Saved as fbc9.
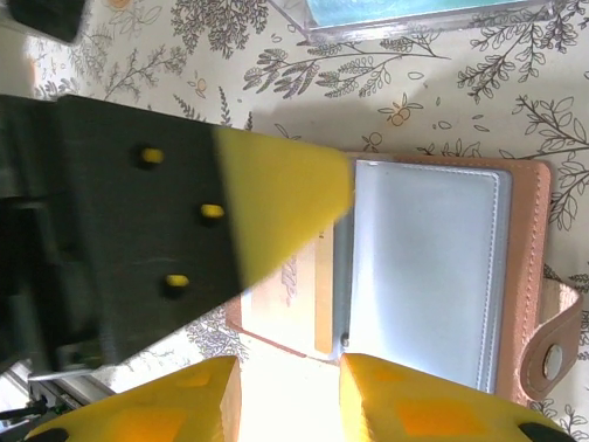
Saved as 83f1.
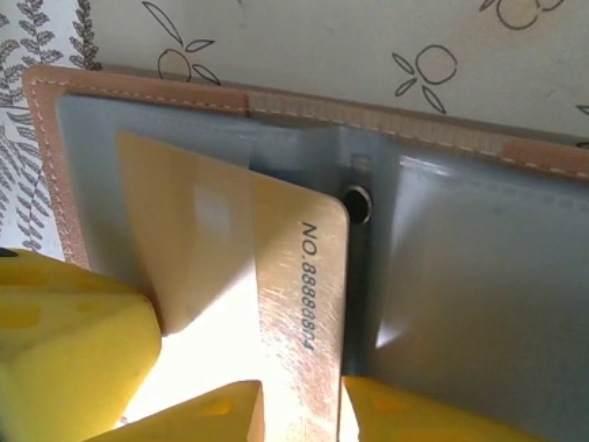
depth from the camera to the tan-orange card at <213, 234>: The tan-orange card at <213, 234> sits about 9.9 cm away.
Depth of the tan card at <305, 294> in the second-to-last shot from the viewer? Somewhere near 22.1 cm.
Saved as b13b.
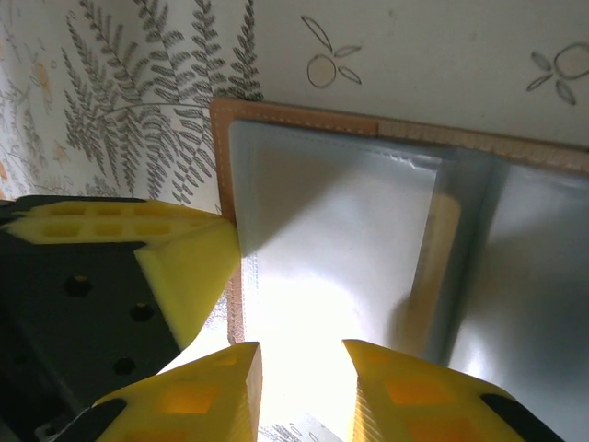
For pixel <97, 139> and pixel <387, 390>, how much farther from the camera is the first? That's about 11.3 cm.
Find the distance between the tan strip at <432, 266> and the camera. Its depth is about 8.7 cm.
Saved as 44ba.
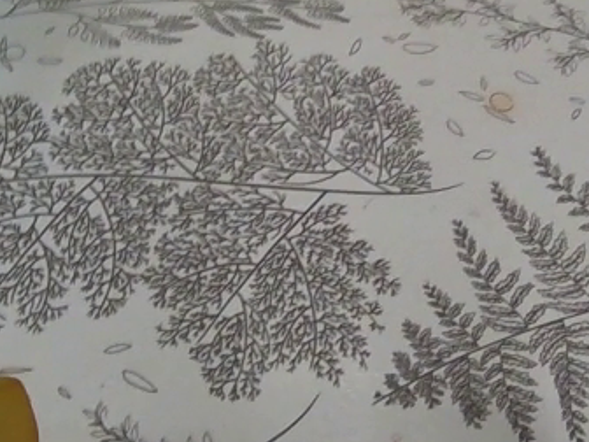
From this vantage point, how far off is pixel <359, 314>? 17.7 cm or so.
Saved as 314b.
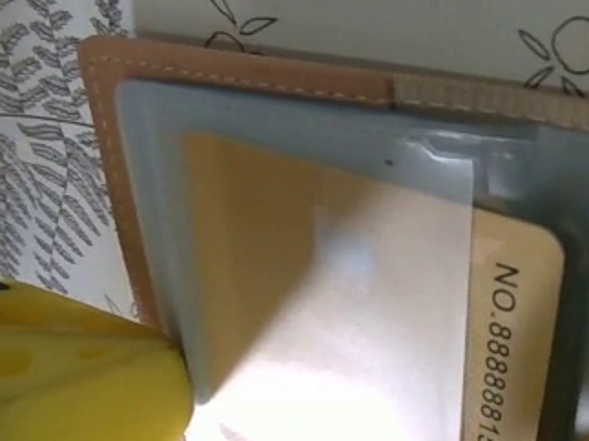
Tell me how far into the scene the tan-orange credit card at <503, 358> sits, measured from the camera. 7.7 cm or so.
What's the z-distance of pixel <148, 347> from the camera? Somewhere near 11.8 cm.
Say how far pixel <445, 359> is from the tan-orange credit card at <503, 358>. Somewhere around 0.8 cm.
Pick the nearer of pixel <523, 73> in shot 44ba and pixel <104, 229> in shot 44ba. Pixel <104, 229> in shot 44ba is closer to the camera.
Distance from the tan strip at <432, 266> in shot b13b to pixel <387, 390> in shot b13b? Roughly 3.3 cm.
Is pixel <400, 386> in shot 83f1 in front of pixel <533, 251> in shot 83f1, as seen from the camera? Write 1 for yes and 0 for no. 0
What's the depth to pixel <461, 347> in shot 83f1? Maybe 7.9 cm.
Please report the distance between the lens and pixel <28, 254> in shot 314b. Roughly 17.1 cm from the viewpoint.
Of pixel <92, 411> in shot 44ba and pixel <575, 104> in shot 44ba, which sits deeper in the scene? Pixel <575, 104> in shot 44ba, by depth.
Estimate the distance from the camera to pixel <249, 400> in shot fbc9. Its depth is about 27.2 cm.
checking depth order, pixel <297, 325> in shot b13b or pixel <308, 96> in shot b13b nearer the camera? It's pixel <308, 96> in shot b13b.
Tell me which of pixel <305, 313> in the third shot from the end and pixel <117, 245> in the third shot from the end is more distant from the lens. Pixel <305, 313> in the third shot from the end sits farther back.
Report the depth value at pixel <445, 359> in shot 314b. I'd estimate 8.3 cm.
